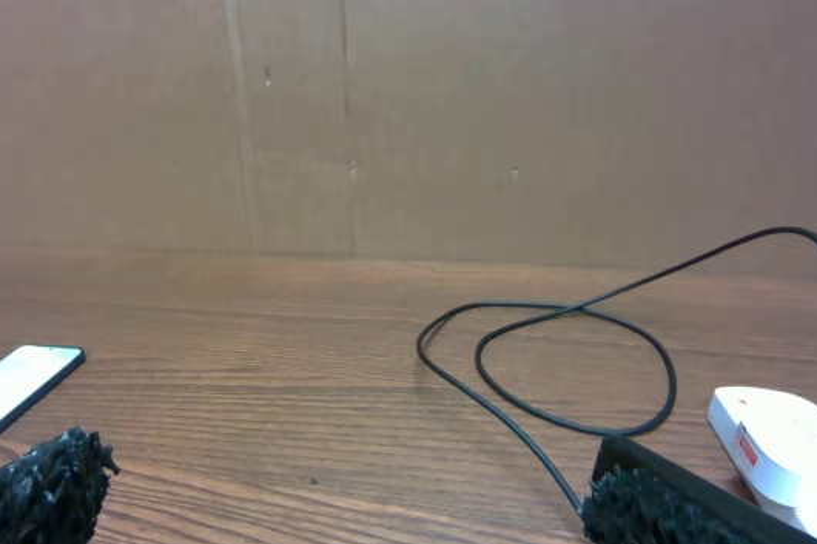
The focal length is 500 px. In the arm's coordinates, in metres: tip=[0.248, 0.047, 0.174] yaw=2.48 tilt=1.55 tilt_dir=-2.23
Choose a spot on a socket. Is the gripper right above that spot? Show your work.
Socket: at (782, 439)
Spot straight below the gripper: below the image
Error right in the image ~ 0.226 m
Error up in the image ~ 0.134 m
Image right, in the arm's axes = (cos(yaw), sin(yaw)) = (cos(2.48), sin(2.48)) = (-0.789, 0.614)
Image up, in the arm's axes = (-sin(yaw), cos(yaw)) = (-0.614, -0.789)
Move = error right * image right + error up * image up = 0.226 * (-0.789, 0.614) + 0.134 * (-0.614, -0.789) = (-0.261, 0.033) m
Goal = tip + move = (0.248, 0.047) + (-0.261, 0.033) = (-0.013, 0.080) m
Distance to move = sqrt((-0.261)**2 + 0.033**2) = 0.263 m
Lined up (within 0.02 m)? 0.263 >= 0.02, so no
